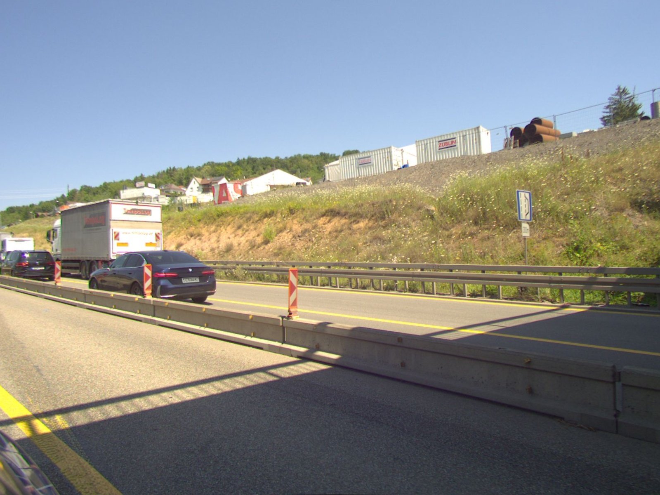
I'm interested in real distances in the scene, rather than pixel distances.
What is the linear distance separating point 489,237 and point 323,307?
29.6ft

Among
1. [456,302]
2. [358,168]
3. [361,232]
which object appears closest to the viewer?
[456,302]

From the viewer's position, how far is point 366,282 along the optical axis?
15362 millimetres

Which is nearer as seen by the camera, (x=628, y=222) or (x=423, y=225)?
(x=628, y=222)

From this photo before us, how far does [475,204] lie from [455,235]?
5.62 ft

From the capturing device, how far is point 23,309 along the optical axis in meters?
11.6

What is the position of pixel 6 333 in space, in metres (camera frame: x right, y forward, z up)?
(-6.11, 7.90, -1.58)

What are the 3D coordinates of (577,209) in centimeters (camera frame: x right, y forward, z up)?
(927, 1522, 138)

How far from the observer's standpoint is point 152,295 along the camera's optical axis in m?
8.78

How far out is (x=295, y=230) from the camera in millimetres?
25894

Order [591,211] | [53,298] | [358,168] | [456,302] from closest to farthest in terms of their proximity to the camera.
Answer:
1. [456,302]
2. [53,298]
3. [591,211]
4. [358,168]

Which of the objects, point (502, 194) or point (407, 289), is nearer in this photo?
point (407, 289)

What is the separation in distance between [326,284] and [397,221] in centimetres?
643

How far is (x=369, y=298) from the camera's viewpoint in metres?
12.2

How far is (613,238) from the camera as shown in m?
13.6

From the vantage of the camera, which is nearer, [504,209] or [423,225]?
[504,209]

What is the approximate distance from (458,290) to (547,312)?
3.63 m

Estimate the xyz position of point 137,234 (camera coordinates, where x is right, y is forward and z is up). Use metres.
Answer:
(-9.44, 20.33, 0.65)

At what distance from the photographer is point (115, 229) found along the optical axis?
19442mm

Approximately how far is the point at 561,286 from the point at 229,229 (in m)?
26.4

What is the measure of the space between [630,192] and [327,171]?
35296 mm

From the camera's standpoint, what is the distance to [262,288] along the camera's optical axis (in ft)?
52.0

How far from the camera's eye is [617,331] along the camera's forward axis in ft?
21.7
